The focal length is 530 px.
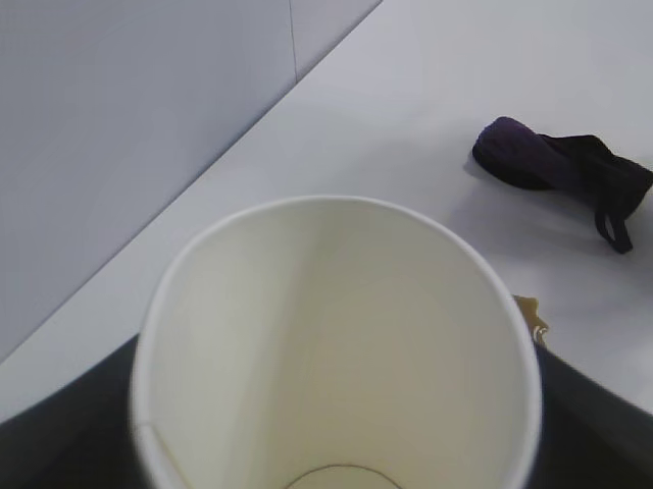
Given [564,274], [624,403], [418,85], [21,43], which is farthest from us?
[418,85]

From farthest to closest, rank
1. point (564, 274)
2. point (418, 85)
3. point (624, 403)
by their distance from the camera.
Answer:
point (418, 85) > point (564, 274) > point (624, 403)

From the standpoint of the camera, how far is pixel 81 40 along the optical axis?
27.1 cm

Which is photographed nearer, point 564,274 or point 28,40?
point 28,40

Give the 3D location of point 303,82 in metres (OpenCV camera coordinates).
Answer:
(-0.026, -0.134, 0.477)

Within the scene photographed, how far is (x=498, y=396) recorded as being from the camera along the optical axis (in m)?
0.103

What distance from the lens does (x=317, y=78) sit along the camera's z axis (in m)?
0.478

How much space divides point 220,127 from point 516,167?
21.9 centimetres

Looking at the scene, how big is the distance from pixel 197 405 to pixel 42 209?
22.4 cm

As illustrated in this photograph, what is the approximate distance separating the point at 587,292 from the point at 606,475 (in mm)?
281

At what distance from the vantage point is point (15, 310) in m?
0.310

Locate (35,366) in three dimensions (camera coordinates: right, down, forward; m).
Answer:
(-0.177, 0.081, 0.316)

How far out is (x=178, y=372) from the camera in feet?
0.357

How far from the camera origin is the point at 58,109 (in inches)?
10.86

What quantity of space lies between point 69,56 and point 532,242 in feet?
0.954

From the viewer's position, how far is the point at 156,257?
0.359 meters

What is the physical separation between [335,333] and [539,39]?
43.8 cm

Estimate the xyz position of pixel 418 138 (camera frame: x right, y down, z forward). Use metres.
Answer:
(0.068, -0.074, 0.419)

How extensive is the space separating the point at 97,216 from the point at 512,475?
302 mm

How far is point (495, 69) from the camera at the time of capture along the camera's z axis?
18.37 inches

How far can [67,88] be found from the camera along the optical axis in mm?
276

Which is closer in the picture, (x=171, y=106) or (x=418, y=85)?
(x=171, y=106)

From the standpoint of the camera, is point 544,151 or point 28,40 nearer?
point 28,40
